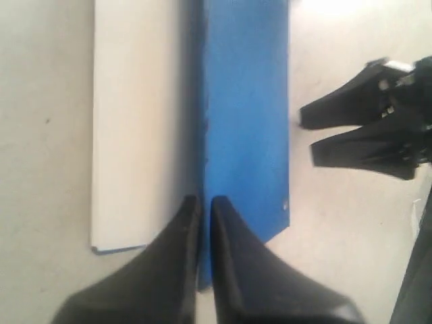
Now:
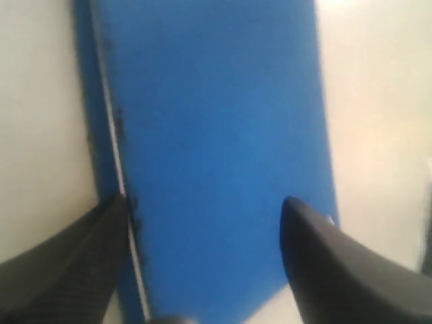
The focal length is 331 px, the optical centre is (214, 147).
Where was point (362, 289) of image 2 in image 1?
on the gripper
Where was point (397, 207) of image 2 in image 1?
[385, 187]
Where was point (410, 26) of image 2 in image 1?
[409, 32]
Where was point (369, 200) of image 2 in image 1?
[357, 175]
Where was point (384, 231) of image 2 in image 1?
[371, 204]
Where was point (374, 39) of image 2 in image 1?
[371, 42]
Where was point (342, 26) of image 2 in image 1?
[339, 31]
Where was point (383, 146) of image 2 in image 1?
hidden
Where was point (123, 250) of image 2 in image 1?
on the gripper
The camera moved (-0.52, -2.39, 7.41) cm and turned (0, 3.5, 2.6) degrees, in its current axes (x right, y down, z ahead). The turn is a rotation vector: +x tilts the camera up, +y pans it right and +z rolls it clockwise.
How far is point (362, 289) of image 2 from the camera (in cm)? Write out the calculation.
In image 1: it moves with the camera, so can't triangulate
Depth ~ 6.6 cm
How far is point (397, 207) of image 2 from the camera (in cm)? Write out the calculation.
In image 1: (385, 187)
Lens distortion: small
With the camera's turn undone = (385, 187) rotated by (0, -3.5, -2.6) degrees = (362, 179)
Shift in x = 362 - 397 = -35 px
Pixels from centre = 362 - 214 = 148 px
Depth = (focal length * move right - pixels from centre * move ahead) / shift = (331 * (-0.52) - 148 * 7.41) / (-35) = (-172.12 - 1096.68) / (-35) = -1268.8 / (-35) = 36.3 cm
